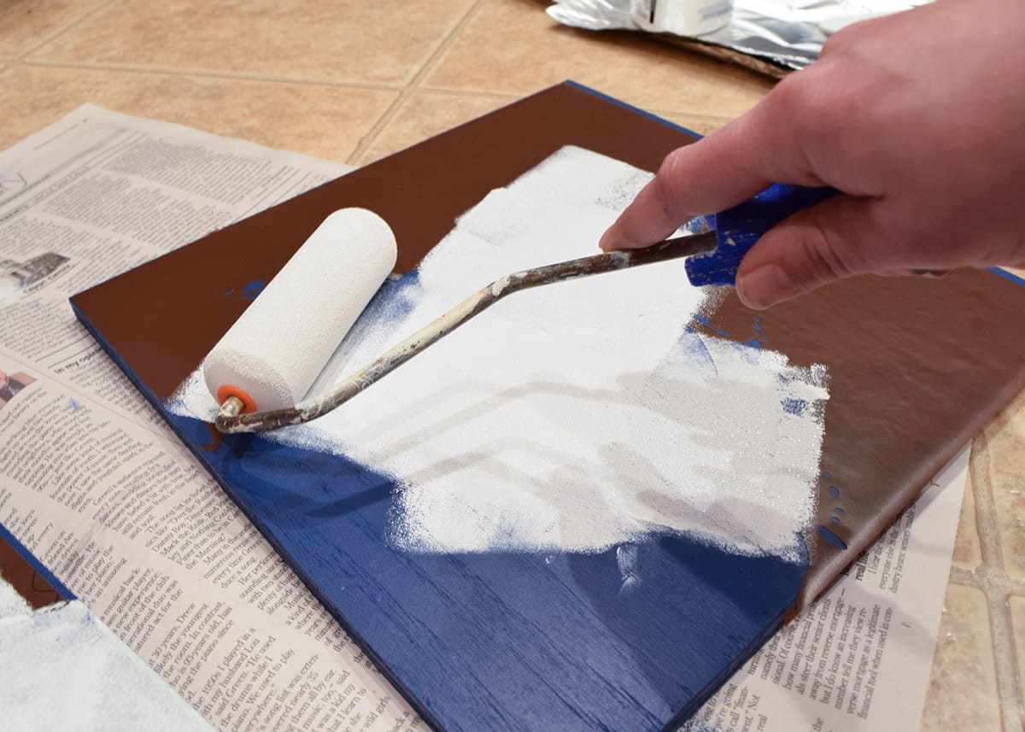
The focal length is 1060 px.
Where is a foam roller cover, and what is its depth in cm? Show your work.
Position in the image: (303, 313)
Edges: (221, 401), (381, 219)
Apparent size = √((381 - 221)² + (401 - 219)²) = 242 px
True size ≈ 10.0 cm
Depth = focal length × true size / apparent size = 1060 × 10.0 / 242 = 43.8 cm
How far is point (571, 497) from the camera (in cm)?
40.2
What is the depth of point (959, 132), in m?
0.285
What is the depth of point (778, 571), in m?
0.378
